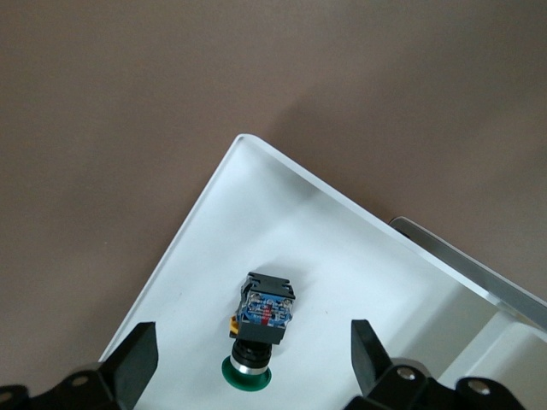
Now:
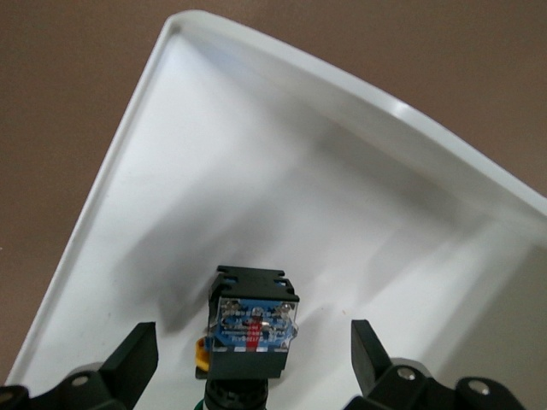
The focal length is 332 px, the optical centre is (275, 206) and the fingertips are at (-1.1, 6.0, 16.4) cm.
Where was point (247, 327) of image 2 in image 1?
[263, 310]
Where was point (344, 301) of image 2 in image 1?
[327, 304]
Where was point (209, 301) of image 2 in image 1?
[242, 292]
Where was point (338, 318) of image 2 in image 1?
[322, 314]
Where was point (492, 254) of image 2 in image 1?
[433, 286]
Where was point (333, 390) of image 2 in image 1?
[316, 363]
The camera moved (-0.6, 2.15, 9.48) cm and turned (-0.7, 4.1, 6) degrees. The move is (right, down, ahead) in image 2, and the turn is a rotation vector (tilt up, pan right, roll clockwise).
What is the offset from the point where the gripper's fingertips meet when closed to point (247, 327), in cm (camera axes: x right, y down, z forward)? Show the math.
In image 1: (263, 310)
Lens distortion: small
Corrected for the turn = (263, 310) rotated by (0.7, -4.1, -6) degrees = (250, 308)
Parallax in y = 308 − 327 = -19 px
Pixels from centre = 308 − 206 = 102 px
Depth = (focal length × move down − pixels from centre × move ahead) / parallax = (332 × 2.15 − 102 × 9.48) / (-19) = (713.8 − 966.96) / (-19) = -253.16 / (-19) = 13.3 cm
Right of the camera = (x − centre x) × depth / focal length = (247 − 275) × 13.3 / 332 = -1.1 cm
Down from the camera = (y − centre y) × depth / focal length = (327 − 206) × 13.3 / 332 = 4.8 cm
From the fingertips = (right, down, depth) − fingertips = (-1.1, 4.8, 13.3) − (-1.1, 6.0, 16.4) = (0.0, -1.2, -3.1) cm
If I closed now, would that point be between the fingertips? maybe
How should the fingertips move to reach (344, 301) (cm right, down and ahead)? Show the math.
In image 1: (327, 304)
Lens distortion: small
Corrected for the turn = (327, 304) rotated by (0.7, -4.1, -6) degrees = (312, 294)
Parallax in x = 312 − 344 = -32 px
Pixels from centre = 312 − 275 = 37 px
Depth = (focal length × move right − pixels from centre × move ahead) / parallax = (332 × (-0.6) − 37 × 9.48) / (-32) = (-199.2 − 350.76) / (-32) = -549.96 / (-32) = 17.2 cm
Right of the camera = (x − centre x) × depth / focal length = (344 − 275) × 17.2 / 332 = 3.6 cm
Down from the camera = (y − centre y) × depth / focal length = (301 − 206) × 17.2 / 332 = 4.9 cm
From the fingertips = (right, down, depth) − fingertips = (3.6, 4.9, 17.2) − (-1.1, 6.0, 16.4) = (4.7, -1.1, 0.8) cm
If I closed now, would that point be between the fingertips? maybe
